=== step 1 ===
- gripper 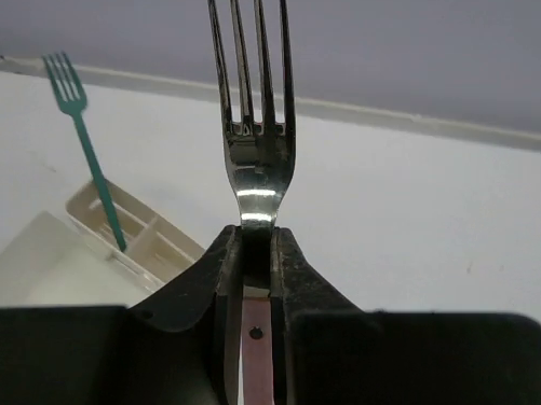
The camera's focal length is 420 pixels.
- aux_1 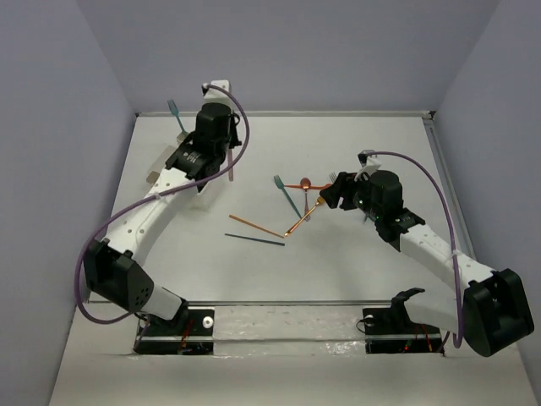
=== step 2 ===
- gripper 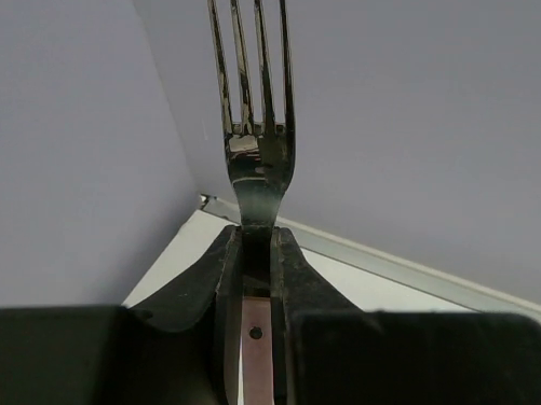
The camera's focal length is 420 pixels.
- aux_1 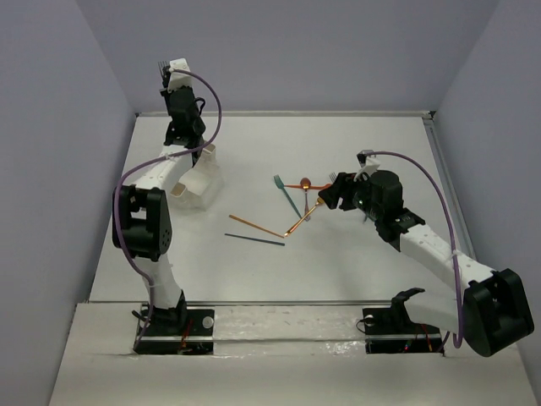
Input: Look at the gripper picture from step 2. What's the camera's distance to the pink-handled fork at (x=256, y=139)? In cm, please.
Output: 13.8 cm
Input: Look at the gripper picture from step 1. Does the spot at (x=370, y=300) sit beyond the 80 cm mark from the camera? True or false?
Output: False
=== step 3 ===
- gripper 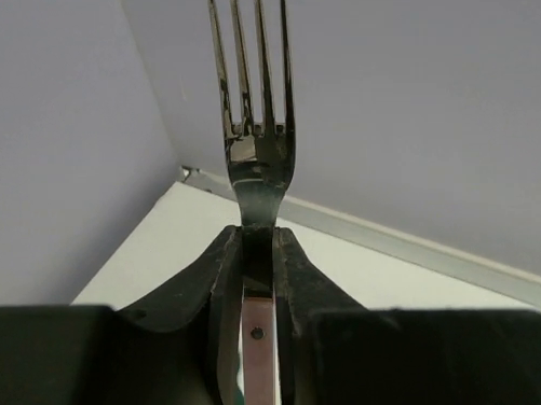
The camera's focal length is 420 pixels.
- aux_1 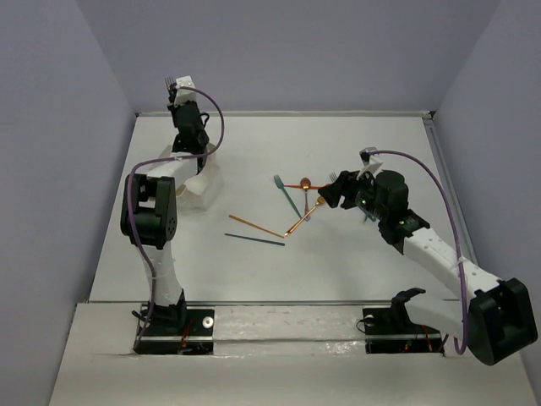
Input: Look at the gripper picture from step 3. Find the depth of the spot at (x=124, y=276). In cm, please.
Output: 41.2 cm
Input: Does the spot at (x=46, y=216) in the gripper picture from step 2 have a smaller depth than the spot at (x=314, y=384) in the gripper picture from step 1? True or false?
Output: False
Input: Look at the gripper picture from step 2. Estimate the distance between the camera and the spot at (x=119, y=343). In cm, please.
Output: 3.5 cm
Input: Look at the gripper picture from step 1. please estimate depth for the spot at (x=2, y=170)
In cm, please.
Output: 49.6 cm
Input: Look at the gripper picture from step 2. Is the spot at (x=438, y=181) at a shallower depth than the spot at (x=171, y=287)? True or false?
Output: False
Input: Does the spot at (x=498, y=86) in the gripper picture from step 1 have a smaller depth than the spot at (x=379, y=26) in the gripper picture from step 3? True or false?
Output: False
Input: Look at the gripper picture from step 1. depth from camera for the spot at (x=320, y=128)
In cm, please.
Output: 57.6 cm
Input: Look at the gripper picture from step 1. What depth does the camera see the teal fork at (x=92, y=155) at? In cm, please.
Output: 34.7 cm
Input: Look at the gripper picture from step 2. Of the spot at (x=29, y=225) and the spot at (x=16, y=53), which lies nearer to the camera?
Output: The spot at (x=16, y=53)
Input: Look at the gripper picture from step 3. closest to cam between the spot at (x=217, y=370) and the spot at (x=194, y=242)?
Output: The spot at (x=217, y=370)
